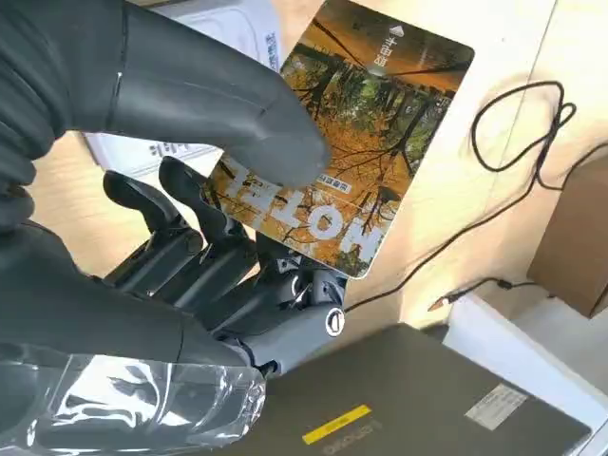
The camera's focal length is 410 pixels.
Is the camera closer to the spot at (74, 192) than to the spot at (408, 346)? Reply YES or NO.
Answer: YES.
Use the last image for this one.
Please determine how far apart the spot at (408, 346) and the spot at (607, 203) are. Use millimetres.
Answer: Around 351 millimeters, point to point.
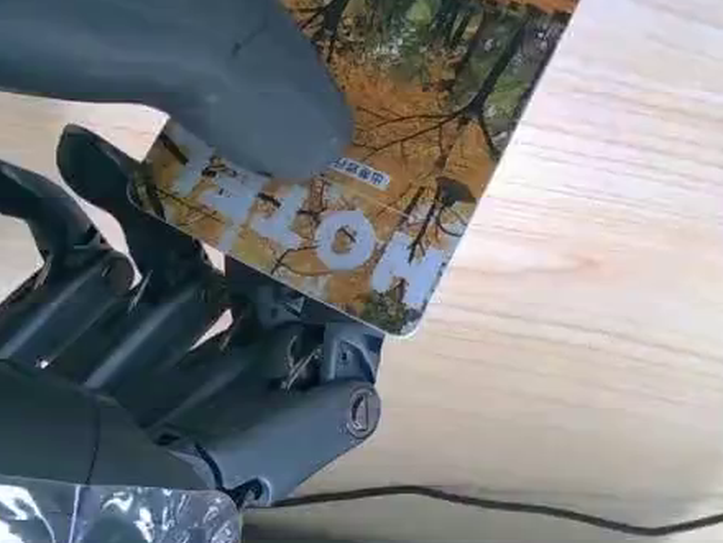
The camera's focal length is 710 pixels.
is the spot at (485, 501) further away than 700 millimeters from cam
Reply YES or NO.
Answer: NO.
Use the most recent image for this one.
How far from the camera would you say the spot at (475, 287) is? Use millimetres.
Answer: Looks like 280 millimeters.
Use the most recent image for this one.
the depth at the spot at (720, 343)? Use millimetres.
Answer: 298 millimeters from the camera.
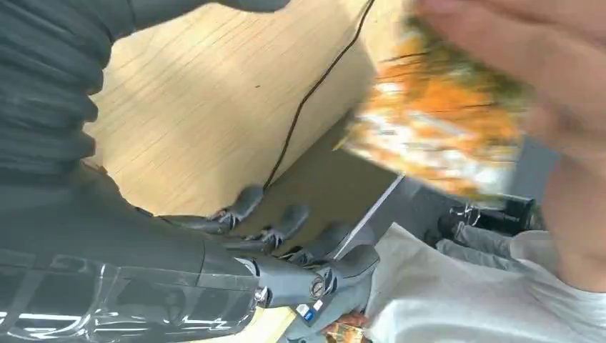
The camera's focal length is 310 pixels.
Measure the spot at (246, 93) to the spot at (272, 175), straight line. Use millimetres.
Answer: Estimated: 111 millimeters.
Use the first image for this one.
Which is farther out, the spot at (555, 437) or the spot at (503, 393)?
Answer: My answer is the spot at (503, 393).
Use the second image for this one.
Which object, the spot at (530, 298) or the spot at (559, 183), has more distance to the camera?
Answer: It would be the spot at (530, 298).
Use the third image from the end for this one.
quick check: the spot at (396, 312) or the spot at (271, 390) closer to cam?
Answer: The spot at (271, 390), I think.
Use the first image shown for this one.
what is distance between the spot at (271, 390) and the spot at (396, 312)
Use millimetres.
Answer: ~196 millimeters
